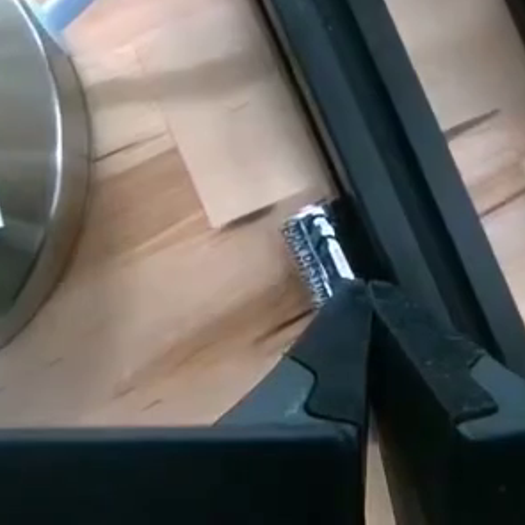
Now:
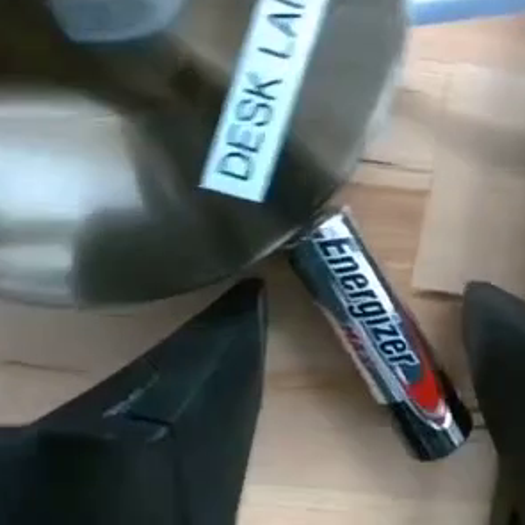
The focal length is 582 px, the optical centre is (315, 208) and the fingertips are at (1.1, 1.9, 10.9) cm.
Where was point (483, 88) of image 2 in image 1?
[168, 43]
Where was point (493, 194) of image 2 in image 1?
[235, 114]
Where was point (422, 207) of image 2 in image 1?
[180, 161]
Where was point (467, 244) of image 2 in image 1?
[238, 165]
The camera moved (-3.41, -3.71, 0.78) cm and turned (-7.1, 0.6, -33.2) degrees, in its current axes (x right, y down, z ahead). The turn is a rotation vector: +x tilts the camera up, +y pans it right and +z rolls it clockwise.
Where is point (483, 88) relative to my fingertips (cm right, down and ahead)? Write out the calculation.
Same point in image 1: (168, 43)
Lens distortion: small
Without the rotation = (168, 43) rotated by (7.1, -0.6, 33.2) degrees = (296, -94)
Disparity in x = 296 - 483 = -187 px
Pixels from centre = 296 - 315 = -19 px
Depth = (focal length · move right - pixels from centre · move ahead) / disparity = (582 · (-3.41) - (-19) · 0.78) / (-187) = (-1984.62 - (-14.82)) / (-187) = -1969.8 / (-187) = 10.5 cm
Right of the camera = (x - centre x) · depth / focal length = (483 - 315) · 10.5 / 582 = 3.0 cm
Down from the camera = (y - centre y) · depth / focal length = (88 - 208) · 10.5 / 582 = -2.2 cm
Offset = (right, down, depth) - fingertips = (3.0, -2.2, 10.5) - (1.1, 1.9, 10.9) = (1.9, -4.1, -0.4) cm
Is that point where the fingertips would close? no
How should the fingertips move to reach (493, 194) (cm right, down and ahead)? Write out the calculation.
Same point in image 1: (235, 114)
Lens distortion: small
Without the rotation = (235, 114) rotated by (7.1, -0.6, 33.2) degrees = (314, 10)
Disparity in y = 10 - 194 = -184 px
Pixels from centre = 10 - 208 = -198 px
Depth = (focal length · move down - pixels from centre · move ahead) / disparity = (582 · (-3.71) - (-198) · 0.78) / (-184) = (-2159.22 - (-154.44)) / (-184) = -2004.78 / (-184) = 10.9 cm
Right of the camera = (x - centre x) · depth / focal length = (493 - 315) · 10.9 / 582 = 3.3 cm
Down from the camera = (y - centre y) · depth / focal length = (194 - 208) · 10.9 / 582 = -0.3 cm
Offset = (right, down, depth) - fingertips = (3.3, -0.3, 10.9) - (1.1, 1.9, 10.9) = (2.2, -2.2, 0.0) cm
Is that point where the fingertips would close? no
